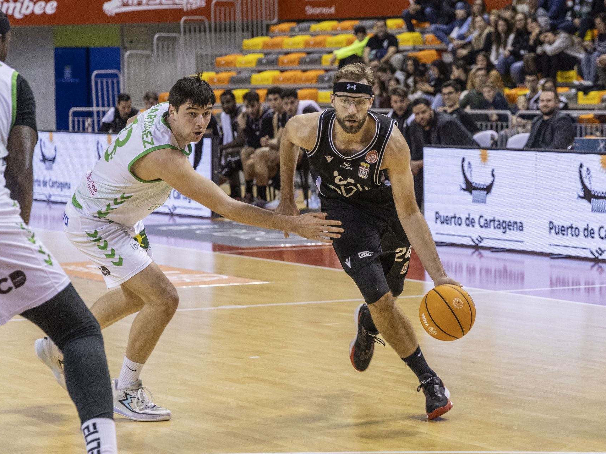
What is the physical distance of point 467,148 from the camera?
12.0m

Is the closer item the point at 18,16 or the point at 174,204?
the point at 174,204

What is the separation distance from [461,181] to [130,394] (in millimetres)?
7283

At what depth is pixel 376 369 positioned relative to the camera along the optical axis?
654cm

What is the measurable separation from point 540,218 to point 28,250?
843cm

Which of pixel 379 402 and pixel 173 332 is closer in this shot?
pixel 379 402

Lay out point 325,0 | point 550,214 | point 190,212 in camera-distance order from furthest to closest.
point 325,0 → point 190,212 → point 550,214

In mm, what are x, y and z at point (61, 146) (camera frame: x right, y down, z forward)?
(-3929, -1309, 17225)

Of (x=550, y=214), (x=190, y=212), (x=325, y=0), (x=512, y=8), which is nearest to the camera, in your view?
(x=550, y=214)

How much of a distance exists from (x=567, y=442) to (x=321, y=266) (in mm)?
6136

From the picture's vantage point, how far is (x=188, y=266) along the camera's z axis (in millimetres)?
10894

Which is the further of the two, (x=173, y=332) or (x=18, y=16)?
(x=18, y=16)

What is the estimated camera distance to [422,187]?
12.7 m

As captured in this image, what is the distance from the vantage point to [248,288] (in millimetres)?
9566

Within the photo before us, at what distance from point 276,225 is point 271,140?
35.8 ft

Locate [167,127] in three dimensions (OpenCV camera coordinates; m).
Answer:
(-0.67, -0.49, 5.26)

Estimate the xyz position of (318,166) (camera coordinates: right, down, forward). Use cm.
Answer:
(9, -33, 587)

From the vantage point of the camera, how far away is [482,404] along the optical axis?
5.64m

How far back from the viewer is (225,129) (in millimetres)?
17050

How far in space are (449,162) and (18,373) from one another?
701cm

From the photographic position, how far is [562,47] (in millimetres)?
17452

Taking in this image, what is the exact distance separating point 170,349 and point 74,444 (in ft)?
7.01

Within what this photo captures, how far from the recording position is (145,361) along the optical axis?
557 cm
